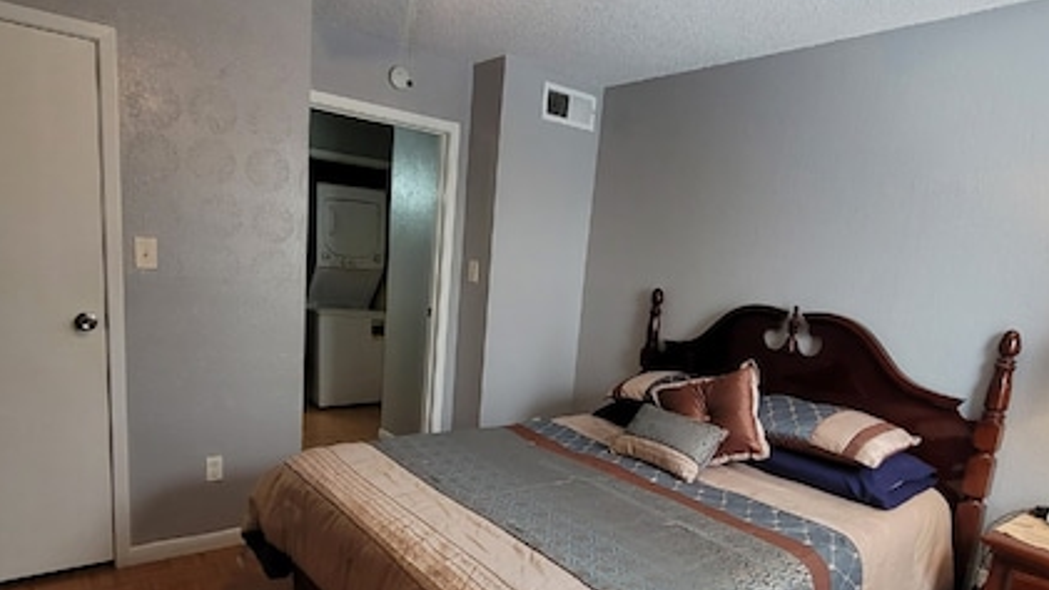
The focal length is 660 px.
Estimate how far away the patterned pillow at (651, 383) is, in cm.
298.4
